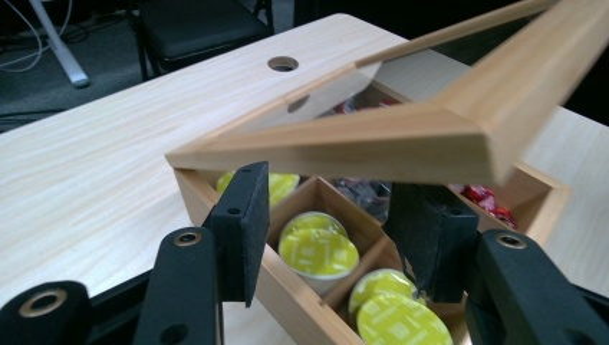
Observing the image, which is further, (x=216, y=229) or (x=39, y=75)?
(x=39, y=75)

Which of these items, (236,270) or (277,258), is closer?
(236,270)

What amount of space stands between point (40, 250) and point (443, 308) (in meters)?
0.325

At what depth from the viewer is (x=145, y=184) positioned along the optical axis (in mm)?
319

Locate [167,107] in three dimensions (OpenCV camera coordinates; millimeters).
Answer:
(-180, -86, 408)

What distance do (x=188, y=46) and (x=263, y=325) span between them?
93.5cm

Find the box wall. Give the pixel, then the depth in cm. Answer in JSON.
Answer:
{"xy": [287, 295], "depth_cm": 18.6}

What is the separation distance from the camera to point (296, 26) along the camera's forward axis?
1.636 m

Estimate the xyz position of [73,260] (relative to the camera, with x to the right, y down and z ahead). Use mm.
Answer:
(-195, 75, 261)

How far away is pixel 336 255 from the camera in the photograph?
207mm

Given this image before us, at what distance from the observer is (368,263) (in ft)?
0.678

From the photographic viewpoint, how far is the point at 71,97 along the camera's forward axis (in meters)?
1.400

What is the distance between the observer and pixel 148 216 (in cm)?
29.5

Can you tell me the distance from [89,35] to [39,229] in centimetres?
199.2

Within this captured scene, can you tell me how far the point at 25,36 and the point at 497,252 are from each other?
236.7cm

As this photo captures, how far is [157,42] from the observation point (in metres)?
0.954

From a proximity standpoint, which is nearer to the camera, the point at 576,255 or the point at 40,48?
the point at 576,255

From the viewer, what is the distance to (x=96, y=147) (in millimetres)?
350
